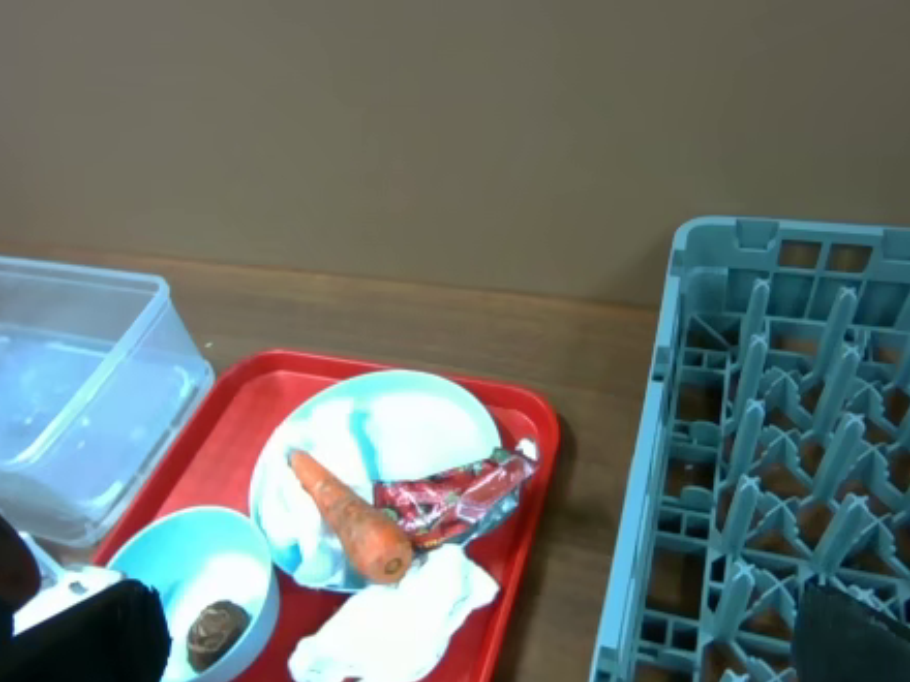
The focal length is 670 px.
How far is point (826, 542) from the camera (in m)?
0.369
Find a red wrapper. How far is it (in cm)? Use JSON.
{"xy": [447, 507], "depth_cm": 43.6}
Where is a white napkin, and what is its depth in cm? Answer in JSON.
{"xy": [383, 639], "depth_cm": 38.8}
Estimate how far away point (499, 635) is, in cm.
39.2
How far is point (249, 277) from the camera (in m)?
0.684
